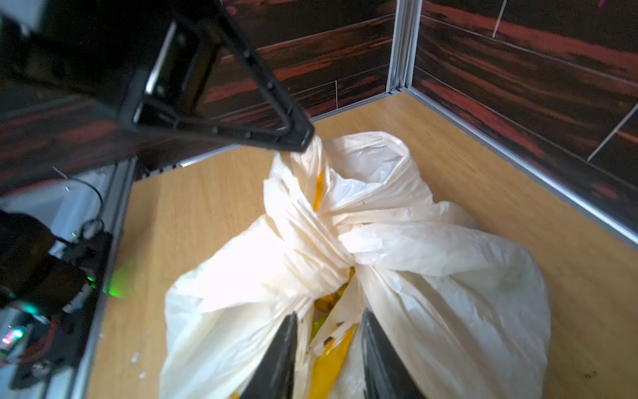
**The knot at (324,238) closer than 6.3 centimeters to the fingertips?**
Yes.

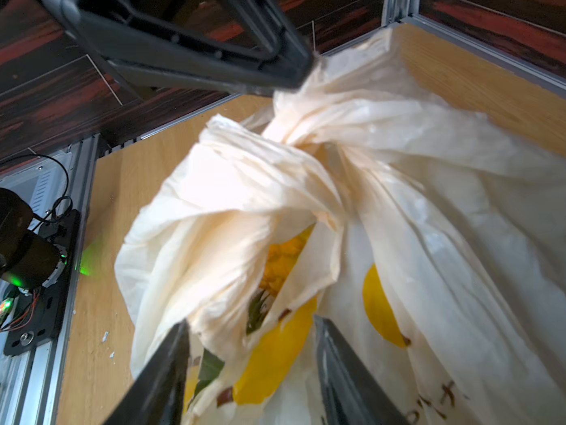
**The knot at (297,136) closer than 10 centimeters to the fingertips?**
Yes.

